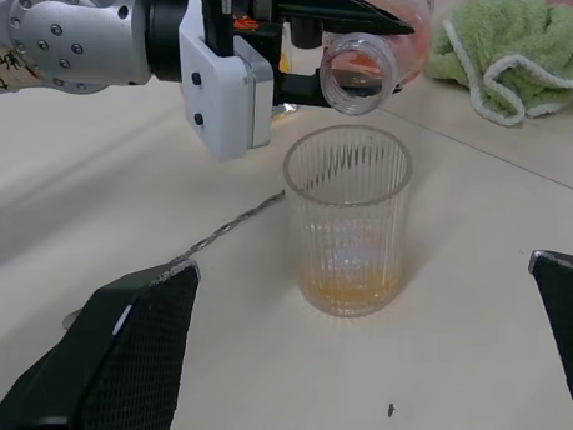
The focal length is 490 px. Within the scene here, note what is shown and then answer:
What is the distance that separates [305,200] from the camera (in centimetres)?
23.6

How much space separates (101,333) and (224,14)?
6.61 inches

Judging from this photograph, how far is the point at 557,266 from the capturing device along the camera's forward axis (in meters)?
0.09

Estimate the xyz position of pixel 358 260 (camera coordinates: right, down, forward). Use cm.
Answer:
(3.9, 2.5, 26.2)

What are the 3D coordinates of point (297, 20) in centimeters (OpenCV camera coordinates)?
(0.7, -11.0, 28.2)

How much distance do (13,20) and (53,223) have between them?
0.534 feet

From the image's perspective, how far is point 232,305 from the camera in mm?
307

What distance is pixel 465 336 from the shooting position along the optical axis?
27.5 cm

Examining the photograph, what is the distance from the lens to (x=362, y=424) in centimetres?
24.6

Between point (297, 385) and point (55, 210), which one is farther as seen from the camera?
point (55, 210)

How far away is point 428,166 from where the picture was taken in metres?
0.39

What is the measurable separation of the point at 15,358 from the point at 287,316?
0.532ft

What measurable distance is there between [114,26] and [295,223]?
0.13 m

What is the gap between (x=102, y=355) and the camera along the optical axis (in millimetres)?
63

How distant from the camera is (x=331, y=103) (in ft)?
0.94

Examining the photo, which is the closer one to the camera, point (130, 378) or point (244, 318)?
point (130, 378)

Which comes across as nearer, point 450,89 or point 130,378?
point 130,378
